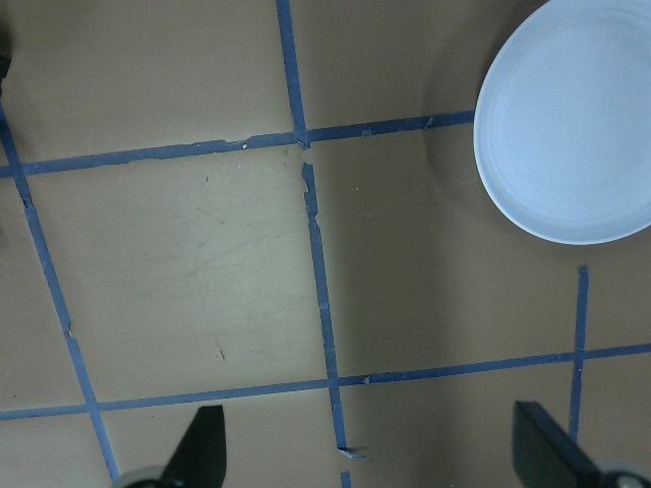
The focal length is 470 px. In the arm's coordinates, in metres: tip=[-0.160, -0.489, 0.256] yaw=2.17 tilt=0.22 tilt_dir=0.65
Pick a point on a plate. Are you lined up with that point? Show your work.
Plate: at (564, 111)
Spot straight below the gripper: (339, 215)
Error right in the image ≈ 0.185 m
Error up in the image ≈ 0.087 m
Image right, in the arm's axes = (cos(yaw), sin(yaw)) = (cos(2.17), sin(2.17)) = (-0.564, 0.826)
Image up, in the arm's axes = (-sin(yaw), cos(yaw)) = (-0.826, -0.564)
Move = error right × image right + error up × image up = 0.185 × (-0.564, 0.826) + 0.087 × (-0.826, -0.564) = (-0.176, 0.104) m
Goal = tip + move = (-0.160, -0.489) + (-0.176, 0.104) = (-0.336, -0.385) m
Distance to move = √((-0.176)² + 0.104²) = 0.204 m
Lined up (within 0.02 m)? 0.204 ≥ 0.02, so no
